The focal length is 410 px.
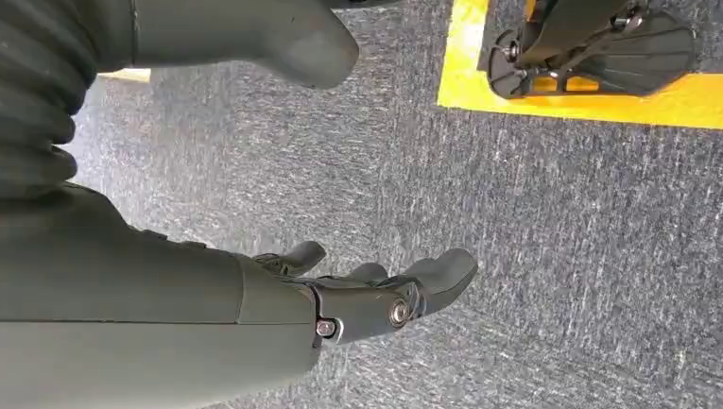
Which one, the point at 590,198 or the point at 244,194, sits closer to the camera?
the point at 590,198

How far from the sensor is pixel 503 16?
65.8 cm

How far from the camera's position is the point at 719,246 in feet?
1.623

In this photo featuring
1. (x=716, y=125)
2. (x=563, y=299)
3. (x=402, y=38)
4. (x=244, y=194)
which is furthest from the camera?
(x=244, y=194)

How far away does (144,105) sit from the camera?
58.73 inches

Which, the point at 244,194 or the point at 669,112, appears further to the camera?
the point at 244,194

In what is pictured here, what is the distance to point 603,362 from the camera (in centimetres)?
58.0

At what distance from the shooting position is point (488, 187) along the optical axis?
2.235 feet

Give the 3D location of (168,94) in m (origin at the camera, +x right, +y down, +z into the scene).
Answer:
(-0.651, -0.371, 1.372)

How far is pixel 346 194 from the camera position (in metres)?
0.880

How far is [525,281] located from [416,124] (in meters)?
0.337

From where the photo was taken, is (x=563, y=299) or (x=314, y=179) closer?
(x=563, y=299)

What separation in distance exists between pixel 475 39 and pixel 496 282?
0.412 m

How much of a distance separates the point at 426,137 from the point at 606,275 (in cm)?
36.5

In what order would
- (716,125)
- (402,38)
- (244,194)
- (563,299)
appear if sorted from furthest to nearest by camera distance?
(244,194) → (402,38) → (563,299) → (716,125)

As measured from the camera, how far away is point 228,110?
1.149m

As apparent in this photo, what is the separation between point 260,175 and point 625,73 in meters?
0.818

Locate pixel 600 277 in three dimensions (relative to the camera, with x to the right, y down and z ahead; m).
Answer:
(0.341, 0.104, 0.579)

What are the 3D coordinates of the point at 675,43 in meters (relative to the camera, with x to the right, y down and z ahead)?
(0.394, -0.202, 0.503)

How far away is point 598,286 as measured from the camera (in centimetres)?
58.0

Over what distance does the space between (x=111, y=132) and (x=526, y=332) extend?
5.719ft

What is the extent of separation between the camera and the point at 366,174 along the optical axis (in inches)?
33.30

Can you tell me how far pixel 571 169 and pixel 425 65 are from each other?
1.039 ft
